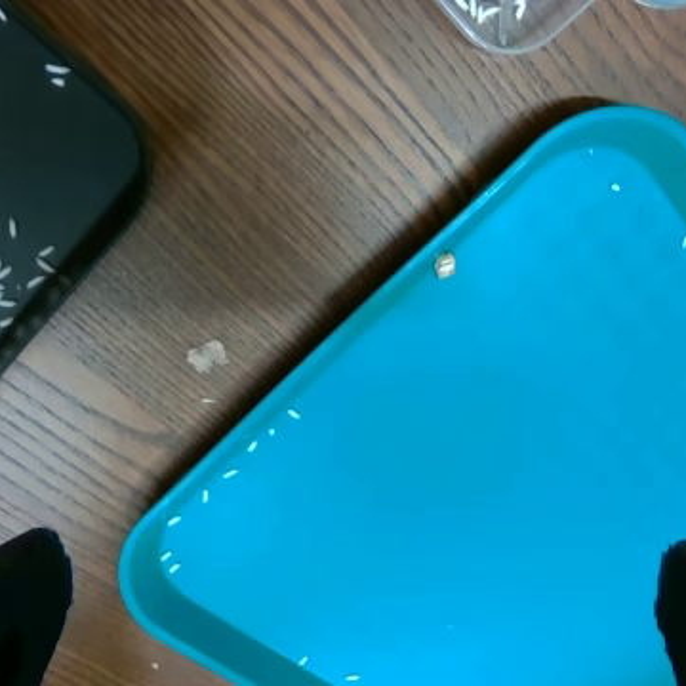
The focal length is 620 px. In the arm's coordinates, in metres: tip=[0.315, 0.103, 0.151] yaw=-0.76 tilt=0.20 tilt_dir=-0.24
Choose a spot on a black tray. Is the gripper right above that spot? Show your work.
Black tray: at (65, 180)
Going straight down, the gripper lands at: (294, 289)
Gap right in the picture ≈ -0.077 m
Gap up in the picture ≈ 0.042 m
Picture right, in the arm's axes = (cos(yaw), sin(yaw)) = (cos(-0.76), sin(-0.76)) = (0.725, -0.689)
Picture up, in the arm's axes = (-sin(yaw), cos(yaw)) = (0.689, 0.725)
Move = gap right × picture right + gap up × picture up = -0.077 × (0.725, -0.689) + 0.042 × (0.689, 0.725) = (-0.027, 0.084) m
Goal = tip + move = (0.315, 0.103) + (-0.027, 0.084) = (0.288, 0.187) m
Length of the move = √((-0.027)² + 0.084²) = 0.088 m
Lined up (within 0.02 m)? 0.088 ≥ 0.02, so no
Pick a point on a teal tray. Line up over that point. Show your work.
Teal tray: at (582, 403)
Going straight down, the gripper lands at: (294, 289)
Gap right in the picture ≈ 0.127 m
Gap up in the picture ≈ -0.057 m
Picture right, in the arm's axes = (cos(yaw), sin(yaw)) = (cos(-0.76), sin(-0.76)) = (0.725, -0.689)
Picture up, in the arm's axes = (-sin(yaw), cos(yaw)) = (0.689, 0.725)
Move = gap right × picture right + gap up × picture up = 0.127 × (0.725, -0.689) + (-0.057) × (0.689, 0.725) = (0.053, -0.129) m
Goal = tip + move = (0.315, 0.103) + (0.053, -0.129) = (0.368, -0.026) m
Length of the move = √(0.053² + (-0.129)²) = 0.139 m
Lined up before the move (within 0.02 m)? 0.139 ≥ 0.02, so no
